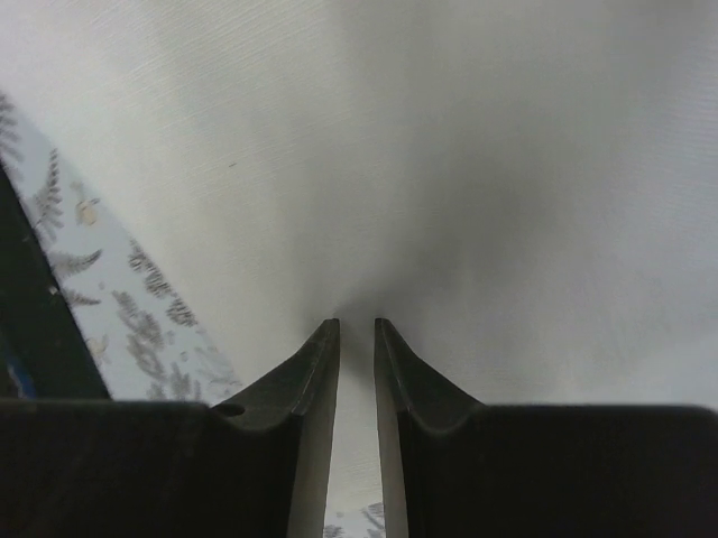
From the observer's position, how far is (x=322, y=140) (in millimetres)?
132

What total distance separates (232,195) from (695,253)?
0.452 feet

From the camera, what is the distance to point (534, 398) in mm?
143

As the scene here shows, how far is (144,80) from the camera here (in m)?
0.146

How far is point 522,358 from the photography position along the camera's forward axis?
137 mm

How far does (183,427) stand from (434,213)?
0.336ft

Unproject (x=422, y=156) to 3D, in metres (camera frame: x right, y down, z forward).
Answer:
(0.018, -0.033, 0.123)

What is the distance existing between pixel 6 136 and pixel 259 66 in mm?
126

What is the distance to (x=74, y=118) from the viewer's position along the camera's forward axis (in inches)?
6.45

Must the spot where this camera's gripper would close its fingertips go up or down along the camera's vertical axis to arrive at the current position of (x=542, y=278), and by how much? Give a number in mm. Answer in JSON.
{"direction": "up", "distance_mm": 18}

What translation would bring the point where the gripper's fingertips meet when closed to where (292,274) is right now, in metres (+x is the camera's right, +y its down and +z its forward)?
(-0.022, -0.019, 0.005)

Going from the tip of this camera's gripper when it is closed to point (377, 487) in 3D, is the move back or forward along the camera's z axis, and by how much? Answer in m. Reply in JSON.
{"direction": "forward", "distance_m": 0.038}

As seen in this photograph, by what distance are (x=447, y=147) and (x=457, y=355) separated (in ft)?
0.211

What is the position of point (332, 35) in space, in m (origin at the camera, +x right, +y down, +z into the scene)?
(-0.007, -0.065, 0.120)

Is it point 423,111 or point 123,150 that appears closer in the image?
point 423,111

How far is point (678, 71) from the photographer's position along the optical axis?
9.8 cm

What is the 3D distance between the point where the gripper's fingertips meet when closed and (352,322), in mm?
6

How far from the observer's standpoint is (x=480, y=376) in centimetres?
14.3

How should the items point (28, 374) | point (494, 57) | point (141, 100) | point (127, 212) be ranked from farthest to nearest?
point (28, 374)
point (127, 212)
point (141, 100)
point (494, 57)

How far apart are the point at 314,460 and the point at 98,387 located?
0.207 meters

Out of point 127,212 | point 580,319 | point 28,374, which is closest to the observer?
point 580,319

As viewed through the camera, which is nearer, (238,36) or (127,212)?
(238,36)

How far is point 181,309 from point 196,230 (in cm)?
4.0

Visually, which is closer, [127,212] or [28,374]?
[127,212]

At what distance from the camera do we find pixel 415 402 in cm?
7.8

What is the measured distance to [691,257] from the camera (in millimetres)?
112

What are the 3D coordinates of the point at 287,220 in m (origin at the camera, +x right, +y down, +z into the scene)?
(-0.024, -0.018, 0.147)
